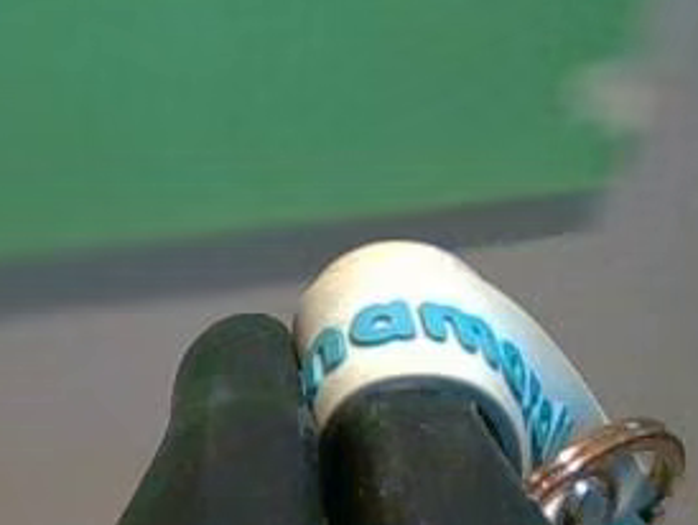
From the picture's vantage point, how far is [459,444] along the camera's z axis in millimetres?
71

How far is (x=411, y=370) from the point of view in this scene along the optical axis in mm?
82

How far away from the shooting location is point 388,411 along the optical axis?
7.7cm

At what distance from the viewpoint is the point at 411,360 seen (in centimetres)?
8.3
